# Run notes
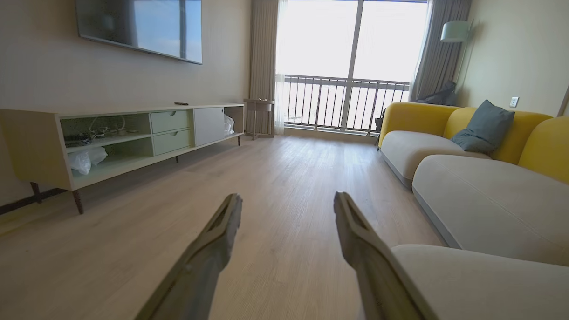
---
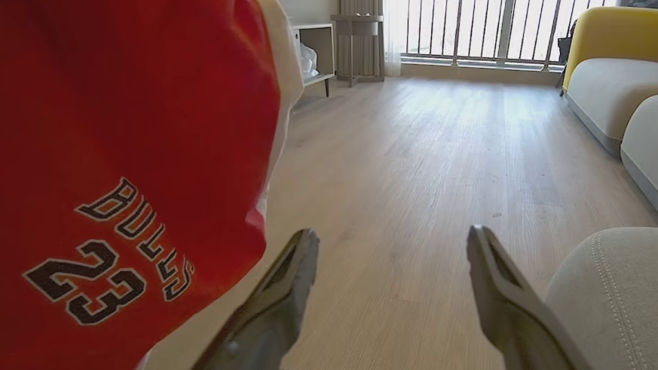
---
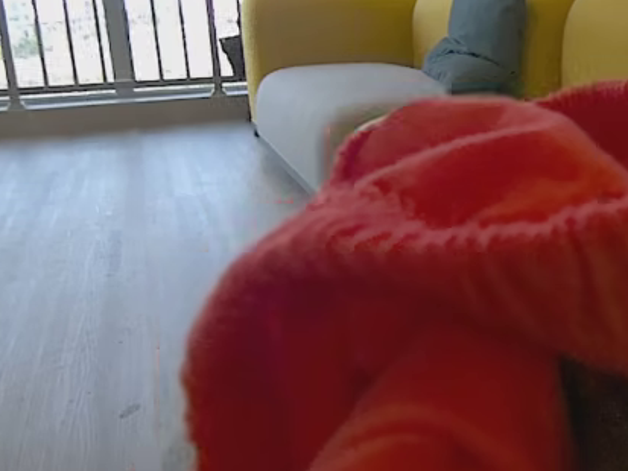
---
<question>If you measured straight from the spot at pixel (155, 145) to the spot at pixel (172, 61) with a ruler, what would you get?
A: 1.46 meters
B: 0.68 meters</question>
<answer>B</answer>
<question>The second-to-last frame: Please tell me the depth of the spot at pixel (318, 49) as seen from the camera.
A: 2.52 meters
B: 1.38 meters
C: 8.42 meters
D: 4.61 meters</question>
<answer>A</answer>
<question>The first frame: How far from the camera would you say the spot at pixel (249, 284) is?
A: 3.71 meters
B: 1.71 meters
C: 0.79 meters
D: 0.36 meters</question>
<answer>C</answer>
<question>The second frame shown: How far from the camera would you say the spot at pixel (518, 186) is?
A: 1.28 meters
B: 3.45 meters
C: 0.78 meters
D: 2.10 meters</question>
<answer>A</answer>
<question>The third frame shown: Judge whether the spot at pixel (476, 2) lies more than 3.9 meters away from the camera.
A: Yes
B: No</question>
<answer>B</answer>
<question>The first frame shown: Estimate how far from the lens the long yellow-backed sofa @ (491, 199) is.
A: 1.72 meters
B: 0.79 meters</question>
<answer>B</answer>
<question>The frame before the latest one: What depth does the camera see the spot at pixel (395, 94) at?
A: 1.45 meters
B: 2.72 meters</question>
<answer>B</answer>
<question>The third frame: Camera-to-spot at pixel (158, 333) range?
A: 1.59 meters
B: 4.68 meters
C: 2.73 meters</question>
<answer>A</answer>
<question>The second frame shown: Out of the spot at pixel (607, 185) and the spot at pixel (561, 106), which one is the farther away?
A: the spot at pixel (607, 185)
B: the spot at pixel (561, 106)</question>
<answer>B</answer>
